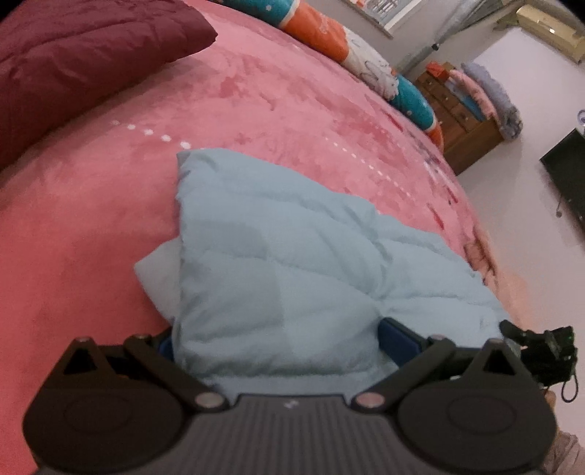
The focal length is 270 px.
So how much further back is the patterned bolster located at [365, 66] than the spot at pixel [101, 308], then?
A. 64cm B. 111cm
A

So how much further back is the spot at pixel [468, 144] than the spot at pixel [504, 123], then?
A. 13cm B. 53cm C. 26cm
C

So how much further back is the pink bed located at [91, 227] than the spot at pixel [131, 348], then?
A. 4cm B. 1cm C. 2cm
A

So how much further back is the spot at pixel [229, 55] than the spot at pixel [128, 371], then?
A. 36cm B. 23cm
B

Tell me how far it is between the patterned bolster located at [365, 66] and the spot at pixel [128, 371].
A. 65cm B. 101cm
B

